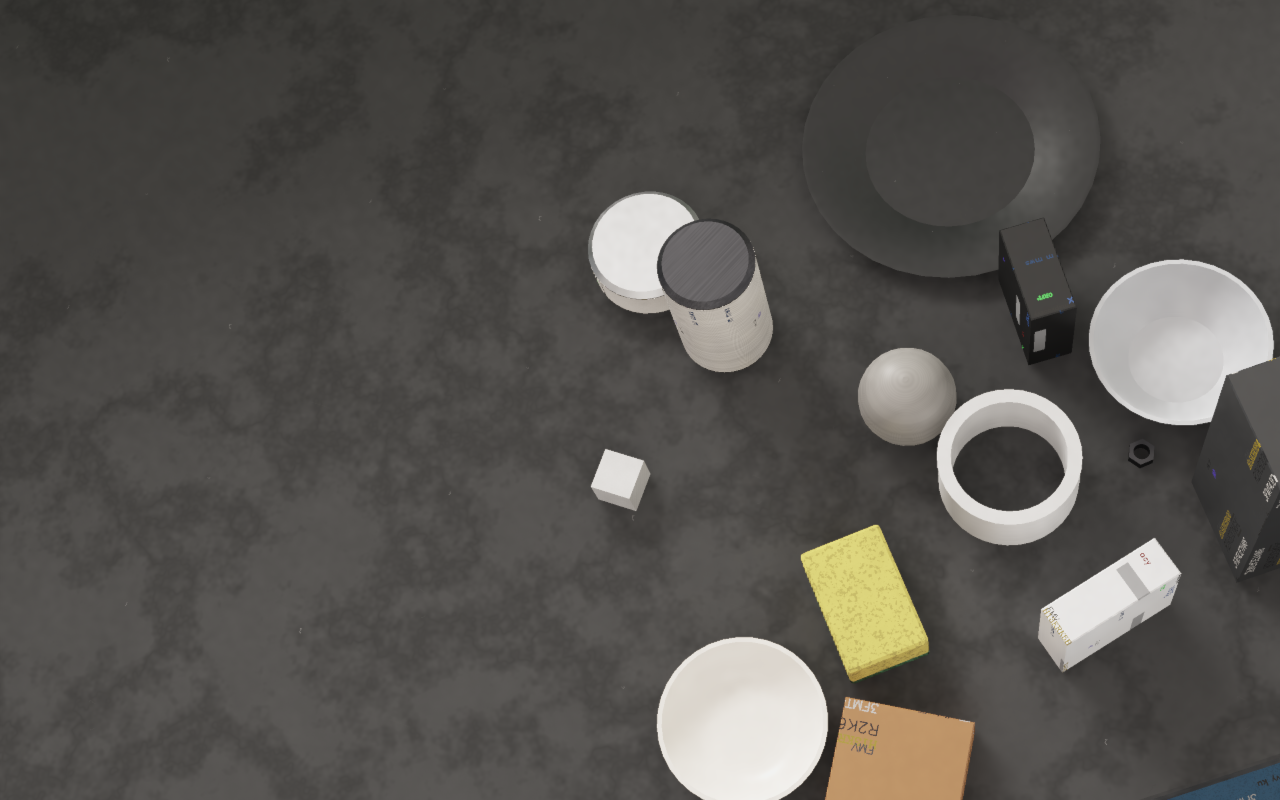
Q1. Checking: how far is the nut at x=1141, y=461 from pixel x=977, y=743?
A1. 0.22 meters.

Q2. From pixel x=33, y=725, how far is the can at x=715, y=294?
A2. 0.58 meters.

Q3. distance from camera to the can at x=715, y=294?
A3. 1.25 meters.

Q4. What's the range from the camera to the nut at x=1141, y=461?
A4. 1.28 meters.

